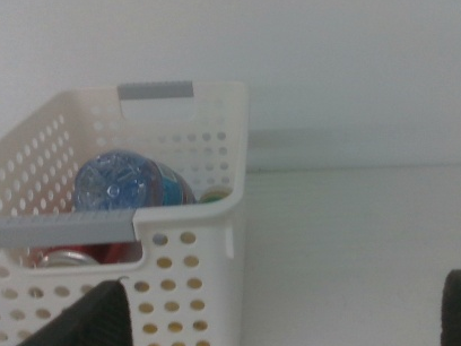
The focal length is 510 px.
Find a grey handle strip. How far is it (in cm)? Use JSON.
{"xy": [61, 228], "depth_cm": 25.2}
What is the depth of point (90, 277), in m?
0.276
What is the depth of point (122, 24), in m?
0.565
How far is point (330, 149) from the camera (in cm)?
63.1
